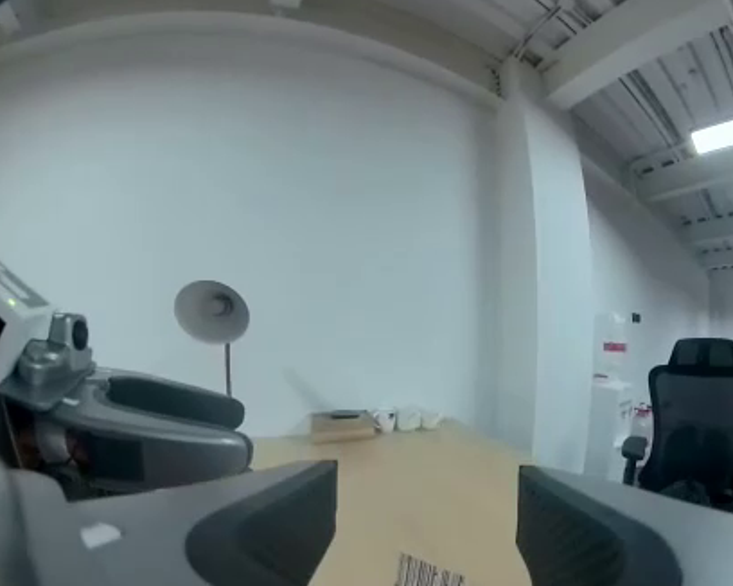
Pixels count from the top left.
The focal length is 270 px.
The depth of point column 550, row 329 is 41.3 inches.
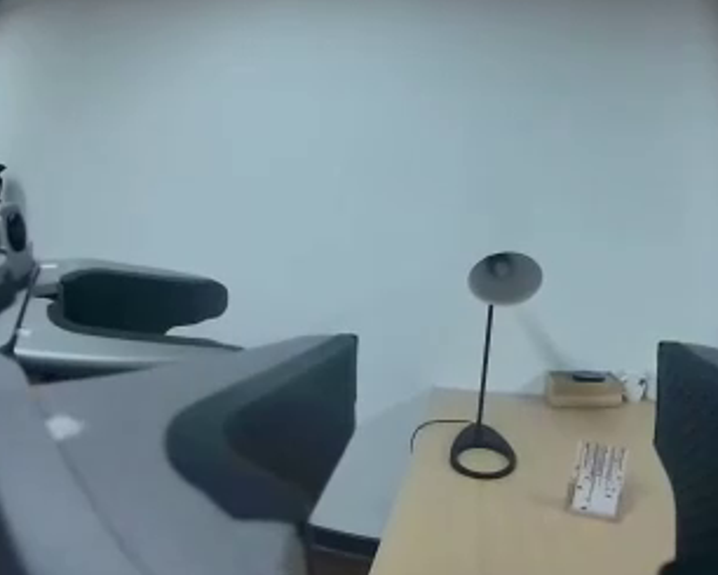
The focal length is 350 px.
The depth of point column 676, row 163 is 33.1 inches.
